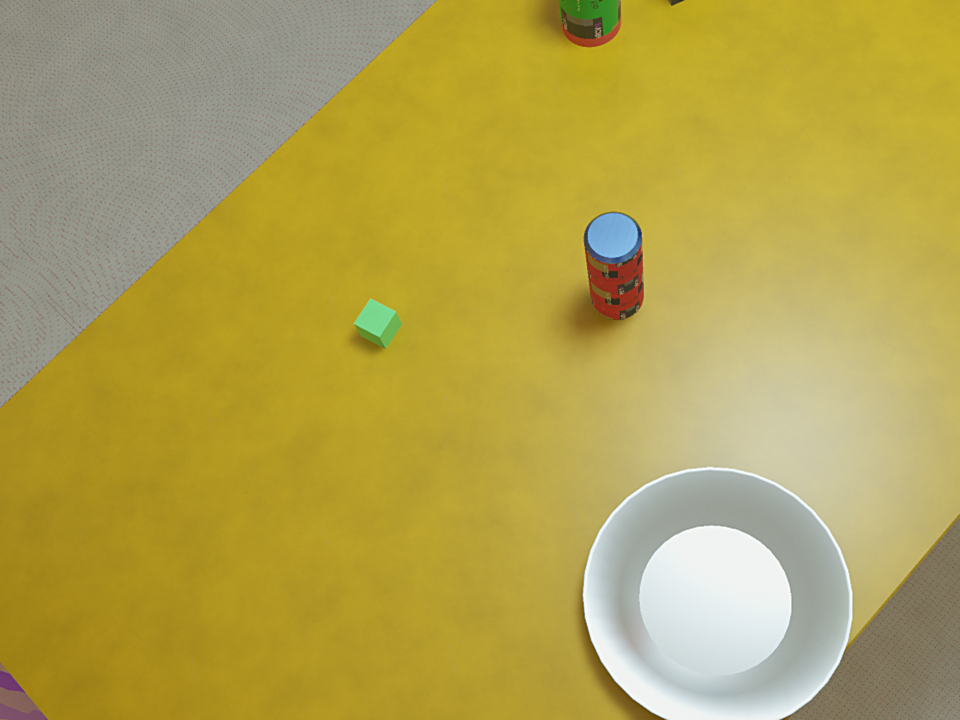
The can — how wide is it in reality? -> Approx. 2.0 inches
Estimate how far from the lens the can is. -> Approx. 43.3 inches
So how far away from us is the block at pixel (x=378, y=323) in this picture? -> Approx. 47.8 inches
